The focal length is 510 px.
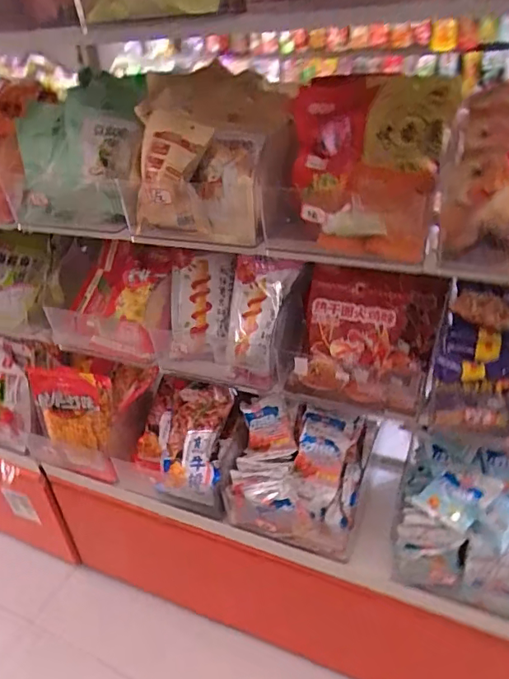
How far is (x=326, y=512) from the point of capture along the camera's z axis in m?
0.840

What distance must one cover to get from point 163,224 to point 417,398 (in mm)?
464

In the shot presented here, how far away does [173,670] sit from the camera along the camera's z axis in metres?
1.067

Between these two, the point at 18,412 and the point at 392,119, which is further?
the point at 18,412

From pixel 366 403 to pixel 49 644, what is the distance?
89.3 cm

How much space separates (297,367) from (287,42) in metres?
2.208

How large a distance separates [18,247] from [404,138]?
0.799 meters

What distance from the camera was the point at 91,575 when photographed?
1235mm

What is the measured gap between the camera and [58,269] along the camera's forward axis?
1.104m

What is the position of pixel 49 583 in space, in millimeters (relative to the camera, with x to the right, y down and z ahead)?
(-484, 578, 1210)

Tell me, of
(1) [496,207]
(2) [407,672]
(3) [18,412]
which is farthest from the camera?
(3) [18,412]

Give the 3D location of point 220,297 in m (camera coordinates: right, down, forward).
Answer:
(-0.061, -0.074, 0.914)

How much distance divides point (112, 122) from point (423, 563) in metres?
0.867

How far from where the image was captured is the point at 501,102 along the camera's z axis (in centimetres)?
76.3

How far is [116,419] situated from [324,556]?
48.1 centimetres

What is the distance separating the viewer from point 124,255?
1.016 meters

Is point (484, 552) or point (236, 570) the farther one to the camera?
point (236, 570)

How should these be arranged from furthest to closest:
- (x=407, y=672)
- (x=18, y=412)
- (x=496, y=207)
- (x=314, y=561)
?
(x=18, y=412) > (x=407, y=672) > (x=314, y=561) > (x=496, y=207)

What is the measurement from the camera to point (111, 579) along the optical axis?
4.030 ft

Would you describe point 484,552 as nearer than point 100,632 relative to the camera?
Yes

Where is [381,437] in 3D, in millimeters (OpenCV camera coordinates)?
(250, 192, 1005)

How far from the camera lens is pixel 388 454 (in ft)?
3.310

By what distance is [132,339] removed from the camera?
37.06 inches
